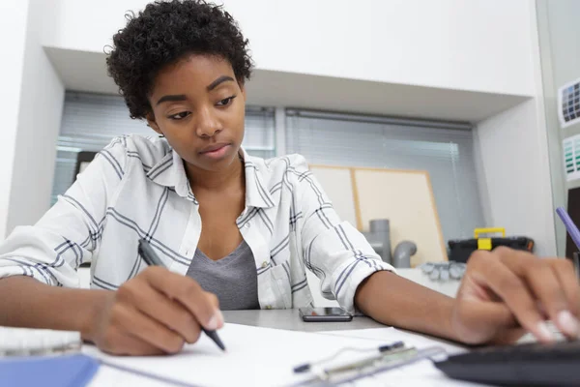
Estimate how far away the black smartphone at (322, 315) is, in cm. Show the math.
Edge pixels: (299, 315), (351, 315)
True span across the line of sight ≈ 8.0 cm
Span in pixels = 351 − 299 = 52 px
Focal length ≈ 420 px
Depth = focal length × true span / span in pixels = 420 × 8.0 / 52 = 64.6 cm
